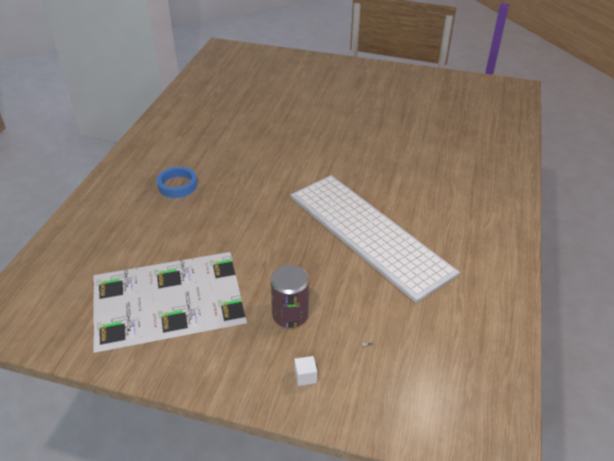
the spot at (186, 317) camera depth - 1.2 metres
estimated depth of the cube at (305, 370) - 1.1 metres
estimated 3D distance, the spot at (167, 281) to the cube at (305, 370) - 0.4 metres
range to the spot at (551, 441) - 2.0 metres
the spot at (551, 441)–the can at (290, 296) distance - 1.3 metres
the spot at (140, 183) vs the spot at (147, 282) farther - the spot at (140, 183)
the can at (290, 296) depth (from camera) - 1.2 metres
